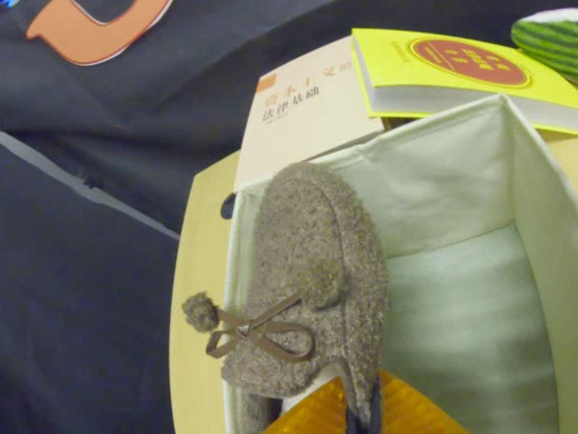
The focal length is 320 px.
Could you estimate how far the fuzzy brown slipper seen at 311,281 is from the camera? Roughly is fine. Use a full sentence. The camera sees the fuzzy brown slipper seen at 311,281 at a depth of 0.12 m.
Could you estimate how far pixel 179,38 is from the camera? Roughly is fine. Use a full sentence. The camera sees pixel 179,38 at a depth of 0.47 m.
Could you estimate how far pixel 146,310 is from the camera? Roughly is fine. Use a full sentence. The camera sees pixel 146,310 at a depth of 0.72 m.
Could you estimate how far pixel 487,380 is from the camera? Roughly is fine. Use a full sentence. The camera sees pixel 487,380 at a depth of 0.17 m.
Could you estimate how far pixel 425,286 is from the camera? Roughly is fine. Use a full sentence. The camera sees pixel 425,286 at a depth of 0.24 m.
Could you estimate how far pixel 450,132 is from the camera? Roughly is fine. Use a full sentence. The camera sees pixel 450,132 at a depth of 0.16 m.
